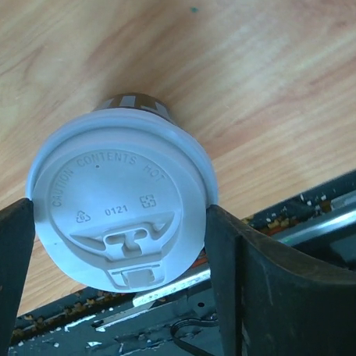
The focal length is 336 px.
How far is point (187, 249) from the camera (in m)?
0.147
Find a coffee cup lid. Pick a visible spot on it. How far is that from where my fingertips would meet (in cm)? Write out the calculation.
Where the fingertips would meet: at (119, 207), depth ≈ 14.9 cm
Coffee cup lid: at (121, 197), depth ≈ 14.1 cm
Forward = object depth − fingertip depth = 14.1 − 14.9 = -0.8 cm
Right of the fingertips ≈ 0.1 cm
Down from the fingertips ≈ -0.5 cm
Total distance = √(forward² + right² + down²) = √((-0.8)² + 0.1² + (-0.5)²) = 0.9 cm
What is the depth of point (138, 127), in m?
0.132
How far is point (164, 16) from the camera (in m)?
0.200
